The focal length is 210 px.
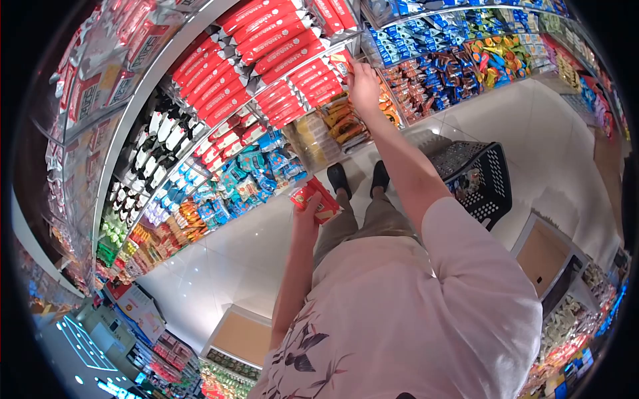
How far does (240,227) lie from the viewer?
1638 millimetres

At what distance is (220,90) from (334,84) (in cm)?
32.3

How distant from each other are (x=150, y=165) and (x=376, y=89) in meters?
0.582

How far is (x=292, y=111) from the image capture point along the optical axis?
50.8 centimetres

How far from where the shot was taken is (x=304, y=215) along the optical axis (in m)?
0.425

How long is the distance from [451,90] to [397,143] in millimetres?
553

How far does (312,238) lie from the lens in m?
0.442

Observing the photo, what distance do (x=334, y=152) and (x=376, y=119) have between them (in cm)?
40.1

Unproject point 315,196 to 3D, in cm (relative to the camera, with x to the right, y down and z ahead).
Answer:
(-2.3, -1.3, 42.4)

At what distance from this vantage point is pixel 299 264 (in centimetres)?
41.0

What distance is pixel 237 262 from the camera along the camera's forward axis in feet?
6.012

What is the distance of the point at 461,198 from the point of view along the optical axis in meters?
1.048

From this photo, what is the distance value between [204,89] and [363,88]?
325 mm

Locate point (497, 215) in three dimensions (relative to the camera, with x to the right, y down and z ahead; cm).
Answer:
(87.7, 6.5, 78.2)

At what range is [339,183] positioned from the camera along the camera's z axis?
1283 millimetres

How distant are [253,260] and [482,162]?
6.361ft

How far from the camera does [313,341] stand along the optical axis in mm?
207

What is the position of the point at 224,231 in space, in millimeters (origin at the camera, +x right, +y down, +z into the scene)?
(-936, 257, 1683)
